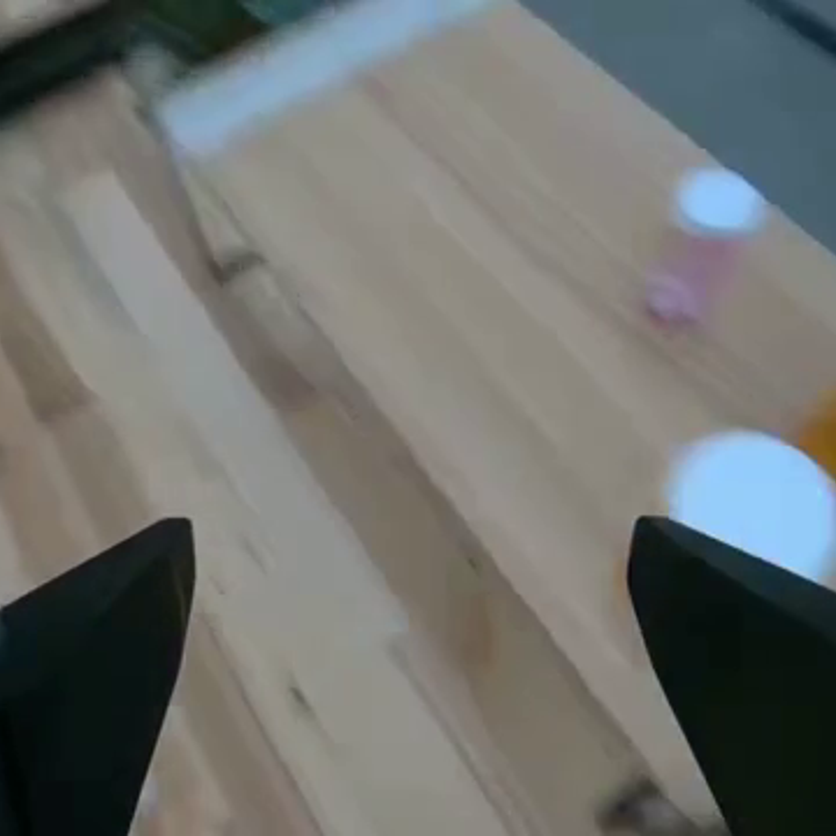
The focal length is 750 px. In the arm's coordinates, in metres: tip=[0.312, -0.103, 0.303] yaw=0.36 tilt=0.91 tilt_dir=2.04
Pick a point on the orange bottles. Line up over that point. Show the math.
Orange bottles: pixel (765, 502)
Spot straight below the gripper: (446, 779)
Error right in the image ≈ 0.092 m
Error up in the image ≈ 0.046 m
Image right, in the arm's axes = (cos(yaw), sin(yaw)) = (cos(0.36), sin(0.36)) = (0.936, 0.352)
Image up, in the arm's axes = (-sin(yaw), cos(yaw)) = (-0.352, 0.936)
Move = error right × image right + error up × image up = 0.092 × (0.936, 0.352) + 0.046 × (-0.352, 0.936) = (0.070, 0.075) m
Target = tip + move = (0.312, -0.103) + (0.070, 0.075) = (0.382, -0.028) m
Distance to move = √(0.070² + 0.075²) = 0.103 m
Already lined up (within 0.02 m)? 0.103 ≥ 0.02, so no
